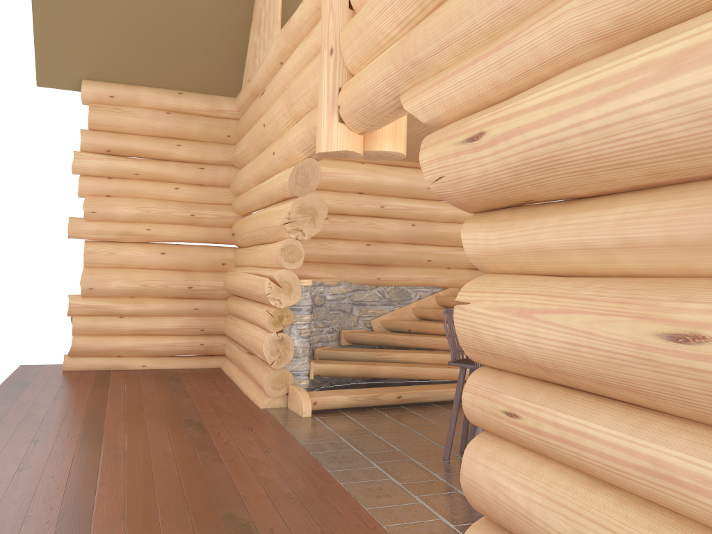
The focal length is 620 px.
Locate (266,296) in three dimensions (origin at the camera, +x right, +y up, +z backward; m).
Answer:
(-1.03, -0.34, -7.11)

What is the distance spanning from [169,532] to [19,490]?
54.6 inches

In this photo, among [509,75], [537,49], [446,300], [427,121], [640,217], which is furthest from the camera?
[446,300]

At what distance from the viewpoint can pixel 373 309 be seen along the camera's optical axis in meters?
9.03

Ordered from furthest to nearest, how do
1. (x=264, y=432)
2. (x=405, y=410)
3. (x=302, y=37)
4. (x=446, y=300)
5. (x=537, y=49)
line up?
(x=446, y=300) > (x=405, y=410) > (x=302, y=37) > (x=264, y=432) > (x=537, y=49)

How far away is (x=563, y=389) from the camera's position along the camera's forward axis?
248 centimetres

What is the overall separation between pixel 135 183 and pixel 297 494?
21.5 ft

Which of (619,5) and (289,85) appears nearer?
(619,5)

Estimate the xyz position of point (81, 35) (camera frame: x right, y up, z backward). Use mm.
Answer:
(-3959, 3328, -8876)

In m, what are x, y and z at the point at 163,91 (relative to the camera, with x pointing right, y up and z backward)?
(-3.01, 2.74, -9.61)

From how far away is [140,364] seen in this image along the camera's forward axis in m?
9.55

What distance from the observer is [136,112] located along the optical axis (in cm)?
946

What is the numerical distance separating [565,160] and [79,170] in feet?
27.9

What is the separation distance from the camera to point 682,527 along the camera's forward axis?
189 centimetres

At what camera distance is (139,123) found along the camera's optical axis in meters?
9.45

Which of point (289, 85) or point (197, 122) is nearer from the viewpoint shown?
point (289, 85)

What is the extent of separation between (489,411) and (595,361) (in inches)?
29.6

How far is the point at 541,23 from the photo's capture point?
258 cm

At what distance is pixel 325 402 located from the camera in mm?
6955

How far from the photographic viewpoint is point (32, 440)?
5567mm

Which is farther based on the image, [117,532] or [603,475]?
[117,532]

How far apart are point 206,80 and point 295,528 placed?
7.74 meters

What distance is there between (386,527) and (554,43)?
2.98 metres
